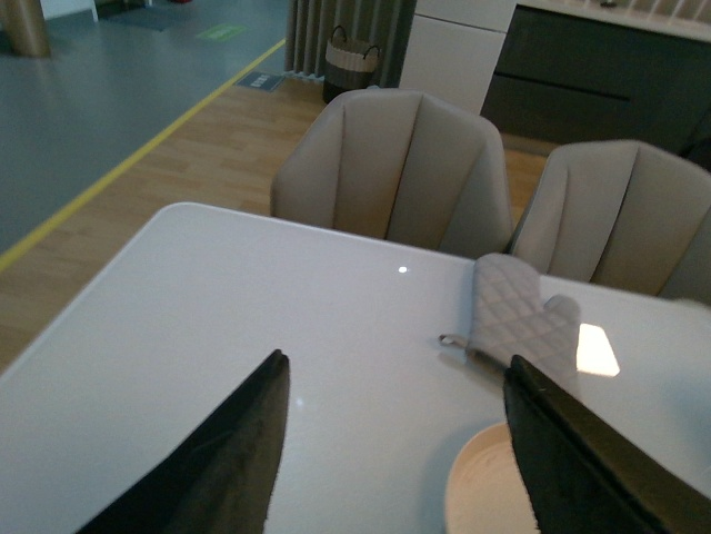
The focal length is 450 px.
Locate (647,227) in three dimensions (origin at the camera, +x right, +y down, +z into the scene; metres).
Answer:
(0.582, -0.091, 0.875)

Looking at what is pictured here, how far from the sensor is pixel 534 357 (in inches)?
21.76

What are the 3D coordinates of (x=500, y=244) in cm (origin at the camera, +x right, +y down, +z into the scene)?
(27.6, -5.5, 84.1)

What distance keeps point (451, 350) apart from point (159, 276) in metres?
0.415

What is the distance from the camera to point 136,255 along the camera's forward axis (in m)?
0.648

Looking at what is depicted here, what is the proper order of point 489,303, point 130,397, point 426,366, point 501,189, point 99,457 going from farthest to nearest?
point 501,189 > point 489,303 > point 426,366 > point 130,397 > point 99,457

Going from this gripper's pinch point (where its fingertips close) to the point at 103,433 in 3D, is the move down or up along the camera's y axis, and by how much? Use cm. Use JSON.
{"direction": "down", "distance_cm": 13.7}

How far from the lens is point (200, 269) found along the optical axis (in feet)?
2.111

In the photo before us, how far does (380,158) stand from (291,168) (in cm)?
17.8

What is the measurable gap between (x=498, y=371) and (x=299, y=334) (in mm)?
255

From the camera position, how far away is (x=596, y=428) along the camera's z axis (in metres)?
0.074

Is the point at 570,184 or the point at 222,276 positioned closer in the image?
the point at 222,276

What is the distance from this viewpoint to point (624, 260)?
0.909 meters

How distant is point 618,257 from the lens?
909mm

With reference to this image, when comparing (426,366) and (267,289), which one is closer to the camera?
(426,366)

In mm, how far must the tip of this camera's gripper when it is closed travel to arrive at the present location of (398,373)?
457

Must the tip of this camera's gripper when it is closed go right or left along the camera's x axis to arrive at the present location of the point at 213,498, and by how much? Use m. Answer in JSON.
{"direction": "left", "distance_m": 0.028}

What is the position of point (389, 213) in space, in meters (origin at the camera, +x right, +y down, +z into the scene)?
(0.074, -0.130, 0.960)

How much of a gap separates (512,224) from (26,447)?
2.595ft

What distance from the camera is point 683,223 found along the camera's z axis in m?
0.857

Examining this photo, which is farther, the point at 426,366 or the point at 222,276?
the point at 222,276

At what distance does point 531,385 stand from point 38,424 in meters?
0.506

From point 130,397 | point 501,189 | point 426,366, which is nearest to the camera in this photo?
point 130,397

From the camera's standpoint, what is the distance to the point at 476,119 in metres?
0.849

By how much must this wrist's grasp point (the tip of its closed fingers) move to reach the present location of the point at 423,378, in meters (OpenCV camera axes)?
(0.075, 0.107, 0.440)

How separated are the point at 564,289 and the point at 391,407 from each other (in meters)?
0.399

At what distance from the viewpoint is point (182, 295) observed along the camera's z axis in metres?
0.598
